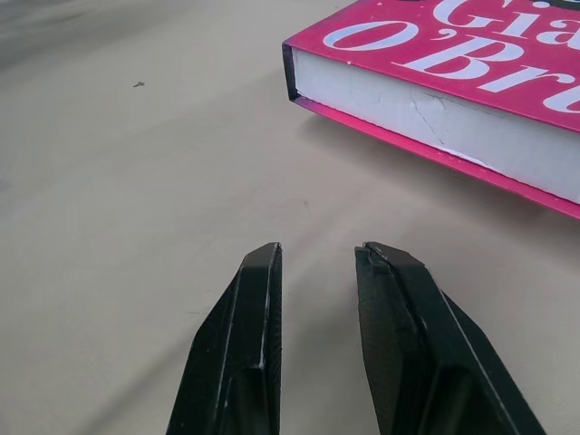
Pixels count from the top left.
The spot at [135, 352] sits 0.131 m from the camera.
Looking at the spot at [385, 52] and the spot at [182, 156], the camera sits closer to the spot at [385, 52].
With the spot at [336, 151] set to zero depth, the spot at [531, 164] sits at -0.072 m.
